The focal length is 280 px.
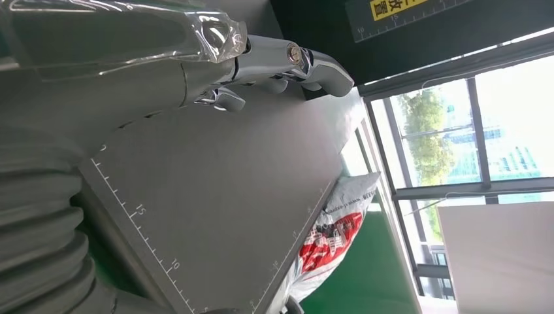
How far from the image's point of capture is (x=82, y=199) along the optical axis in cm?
17.2

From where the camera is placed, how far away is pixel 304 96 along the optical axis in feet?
1.504
